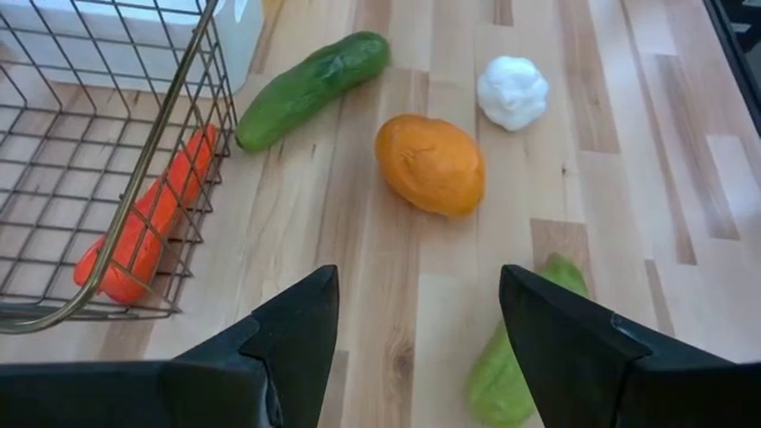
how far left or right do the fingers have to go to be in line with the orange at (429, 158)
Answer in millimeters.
Close to 20 mm to the right.
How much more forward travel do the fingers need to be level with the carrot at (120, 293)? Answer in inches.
4.4 in or so.
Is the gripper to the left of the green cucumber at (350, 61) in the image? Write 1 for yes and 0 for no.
0
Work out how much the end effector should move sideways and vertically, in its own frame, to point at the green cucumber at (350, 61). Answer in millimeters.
Move 40 mm to the left and 69 mm up.
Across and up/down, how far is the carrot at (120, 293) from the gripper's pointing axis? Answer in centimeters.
The in-plane displacement from the gripper axis to the carrot at (120, 293) amounts to 17.6 cm to the left and 7.1 cm down.
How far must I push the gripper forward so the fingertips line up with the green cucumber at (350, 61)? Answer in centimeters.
25.3 cm forward.
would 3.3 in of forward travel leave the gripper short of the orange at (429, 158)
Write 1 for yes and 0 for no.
1
